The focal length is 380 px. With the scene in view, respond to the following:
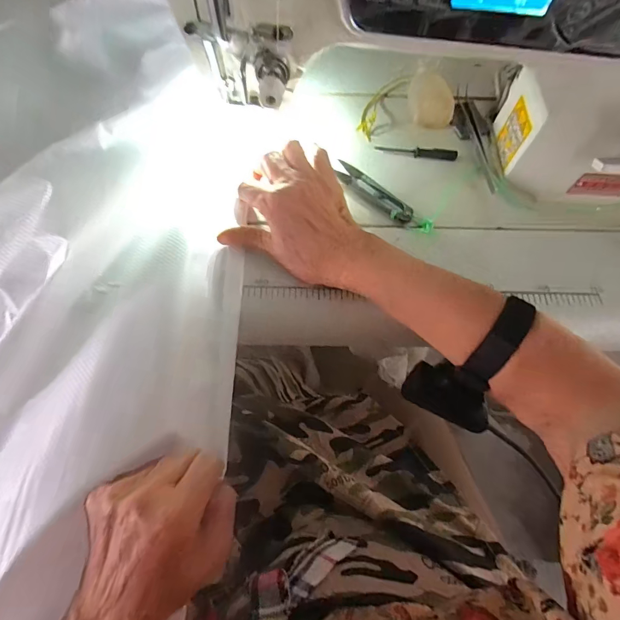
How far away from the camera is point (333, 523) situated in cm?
38.0

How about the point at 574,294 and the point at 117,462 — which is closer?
the point at 117,462

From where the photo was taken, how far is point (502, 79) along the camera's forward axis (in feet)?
1.316

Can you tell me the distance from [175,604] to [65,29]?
555 mm

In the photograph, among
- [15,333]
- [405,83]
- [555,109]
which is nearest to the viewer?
[15,333]

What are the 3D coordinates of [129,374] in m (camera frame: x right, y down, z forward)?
(-0.125, 0.045, 0.263)

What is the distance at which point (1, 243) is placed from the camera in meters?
0.288

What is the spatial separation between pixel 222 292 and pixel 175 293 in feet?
0.127

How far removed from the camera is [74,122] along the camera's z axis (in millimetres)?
373

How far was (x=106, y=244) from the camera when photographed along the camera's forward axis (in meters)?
0.313

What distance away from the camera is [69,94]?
1.263 ft

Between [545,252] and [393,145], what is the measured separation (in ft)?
0.595

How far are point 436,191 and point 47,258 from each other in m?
0.336

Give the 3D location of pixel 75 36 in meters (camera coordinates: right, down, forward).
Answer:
(-0.256, -0.298, 0.414)

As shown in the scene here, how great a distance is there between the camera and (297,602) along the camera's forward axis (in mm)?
295

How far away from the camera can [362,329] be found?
0.331 m

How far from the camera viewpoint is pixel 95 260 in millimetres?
306

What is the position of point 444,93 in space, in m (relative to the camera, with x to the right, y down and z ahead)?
(0.138, -0.221, 0.388)

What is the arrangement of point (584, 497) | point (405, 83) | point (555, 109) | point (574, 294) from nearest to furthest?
1. point (584, 497)
2. point (555, 109)
3. point (574, 294)
4. point (405, 83)

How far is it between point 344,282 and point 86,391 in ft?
0.659

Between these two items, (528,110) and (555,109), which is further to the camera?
(528,110)

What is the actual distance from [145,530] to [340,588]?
0.578 feet

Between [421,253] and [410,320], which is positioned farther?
[421,253]
